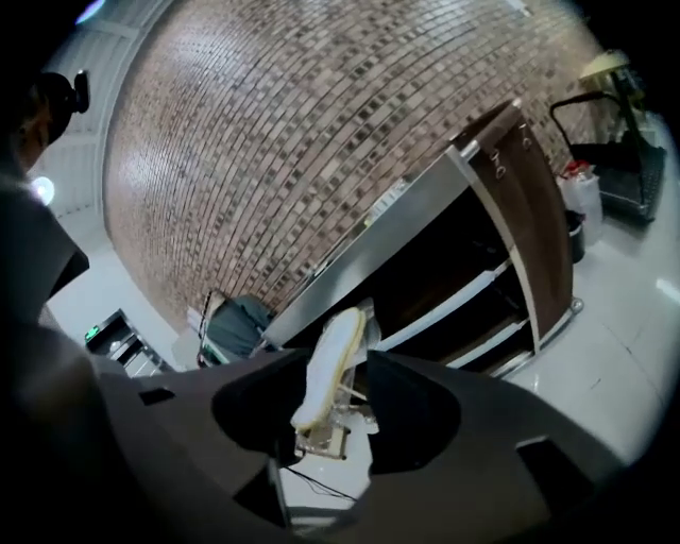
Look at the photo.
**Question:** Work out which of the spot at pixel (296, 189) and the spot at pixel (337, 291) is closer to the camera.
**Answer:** The spot at pixel (337, 291).

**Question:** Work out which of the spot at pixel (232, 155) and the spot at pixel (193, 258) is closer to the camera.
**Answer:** The spot at pixel (232, 155).

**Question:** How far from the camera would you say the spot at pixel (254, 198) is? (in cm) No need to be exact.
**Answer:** Roughly 81 centimetres.

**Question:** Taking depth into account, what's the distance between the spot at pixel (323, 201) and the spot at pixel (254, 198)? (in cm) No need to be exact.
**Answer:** Roughly 41 centimetres.

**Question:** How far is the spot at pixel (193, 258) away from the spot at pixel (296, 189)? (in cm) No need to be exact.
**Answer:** Roughly 114 centimetres.

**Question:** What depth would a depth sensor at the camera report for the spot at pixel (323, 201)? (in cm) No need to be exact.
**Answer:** Roughly 77 centimetres.

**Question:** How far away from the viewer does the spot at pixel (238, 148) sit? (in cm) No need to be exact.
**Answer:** Roughly 69 centimetres.

